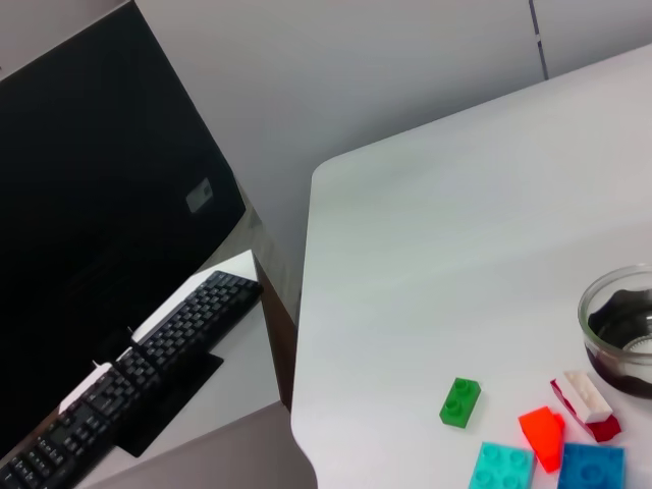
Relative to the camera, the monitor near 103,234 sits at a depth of 30.5 in.
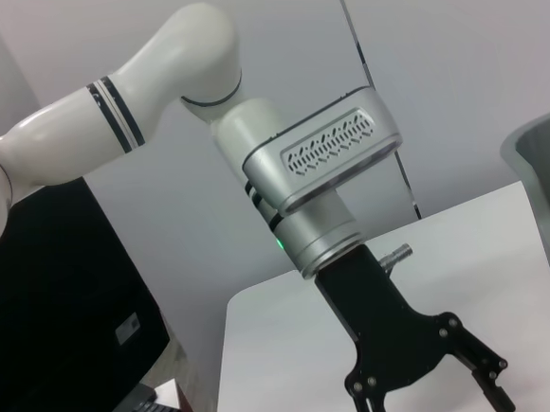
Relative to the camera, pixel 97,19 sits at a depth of 27.5 in.
